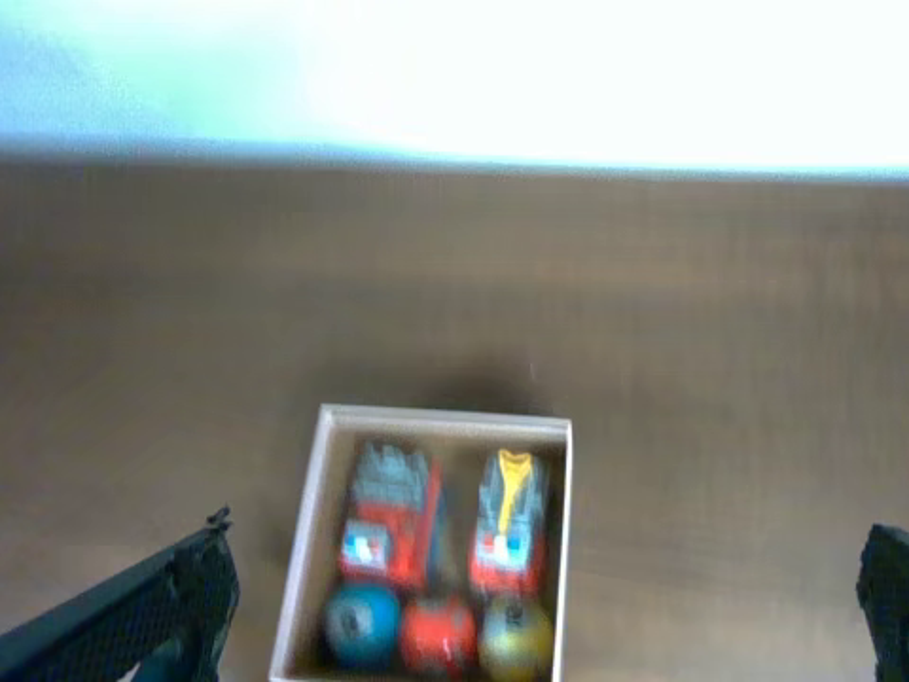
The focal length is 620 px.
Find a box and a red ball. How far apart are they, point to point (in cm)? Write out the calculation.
Box: pixel (351, 425), depth ≈ 48.9 cm
Red ball: pixel (438, 618), depth ≈ 45.1 cm
Offset in the image plane ≈ 15.6 cm
Depth offset = 48.9 − 45.1 = 3.8 cm
Straight-line distance = √(offset in the image plane² + depth offset²) = √(15.6² + 3.8²) = 16.1 cm
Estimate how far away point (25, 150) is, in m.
0.72
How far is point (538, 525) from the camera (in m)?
0.46
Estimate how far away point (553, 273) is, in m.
0.61
